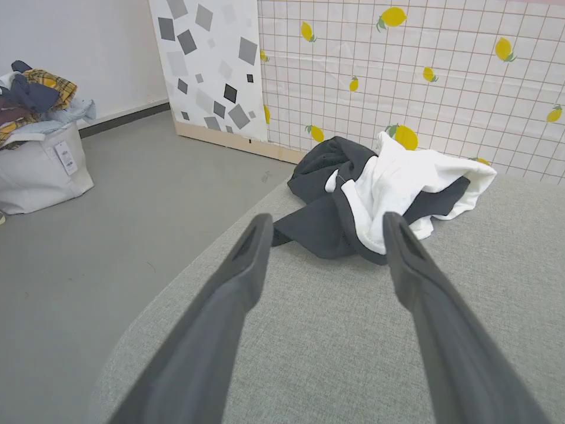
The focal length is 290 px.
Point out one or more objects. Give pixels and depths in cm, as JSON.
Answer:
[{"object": "garment", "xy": [388, 188], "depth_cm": 25.9}]

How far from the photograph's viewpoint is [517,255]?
0.267 meters

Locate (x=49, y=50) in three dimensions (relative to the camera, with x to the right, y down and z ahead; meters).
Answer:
(-1.051, -0.729, 1.343)

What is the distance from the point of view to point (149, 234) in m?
0.960

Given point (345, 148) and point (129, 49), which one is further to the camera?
point (129, 49)

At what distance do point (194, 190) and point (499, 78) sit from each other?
3.509ft

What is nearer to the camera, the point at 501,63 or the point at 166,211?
the point at 501,63

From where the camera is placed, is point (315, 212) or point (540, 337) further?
point (315, 212)

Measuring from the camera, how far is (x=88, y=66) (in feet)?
4.900

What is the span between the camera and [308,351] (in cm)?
22.0

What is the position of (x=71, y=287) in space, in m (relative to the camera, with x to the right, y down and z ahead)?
(-0.547, 0.196, 0.805)

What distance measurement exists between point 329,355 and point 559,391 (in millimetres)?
160

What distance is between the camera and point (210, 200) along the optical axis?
3.559 ft

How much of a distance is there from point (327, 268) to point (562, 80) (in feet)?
2.890

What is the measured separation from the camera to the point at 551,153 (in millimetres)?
744

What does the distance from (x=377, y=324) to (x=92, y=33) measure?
1.850 m

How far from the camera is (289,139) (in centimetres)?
120.2

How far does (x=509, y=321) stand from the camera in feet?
0.705
